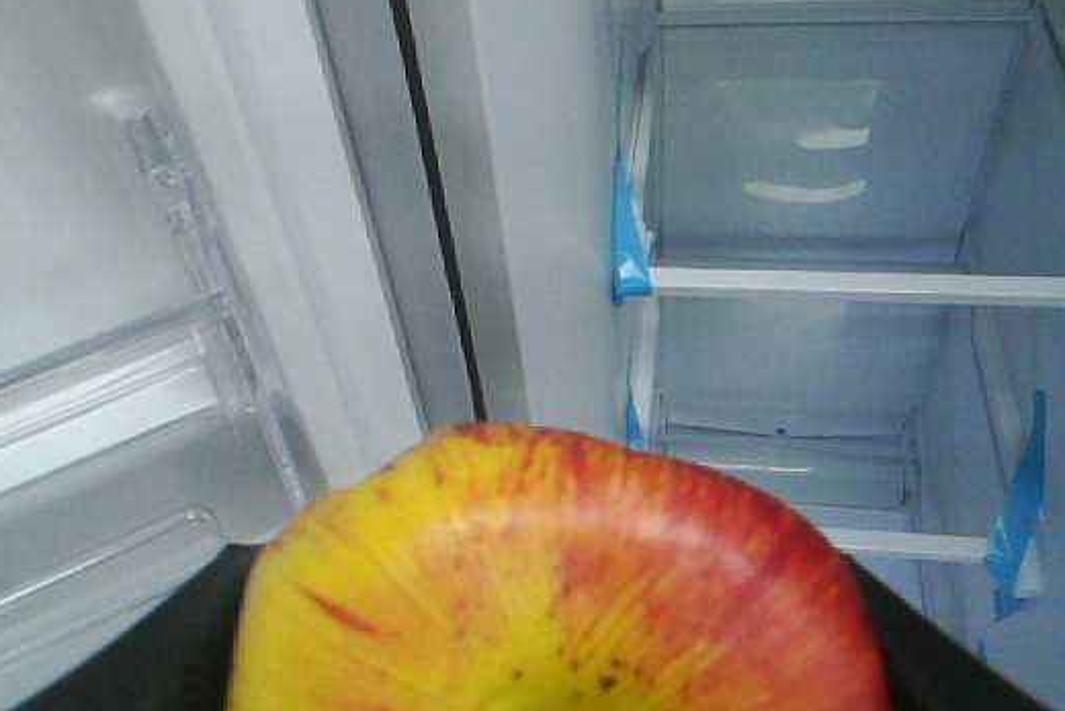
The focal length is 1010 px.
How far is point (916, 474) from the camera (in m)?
1.094
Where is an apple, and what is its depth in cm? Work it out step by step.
Position in the image: (556, 671)
Opposite edges: (234, 658), (879, 658)
Span in pixels = 879 - 234 = 645 px
Physical span ≈ 5.6 cm
Distance = focal length * physical span / span in pixels = 1010 * 5.6 / 645 = 8.8 cm
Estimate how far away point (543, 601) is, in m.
0.086
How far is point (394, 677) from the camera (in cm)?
8.5
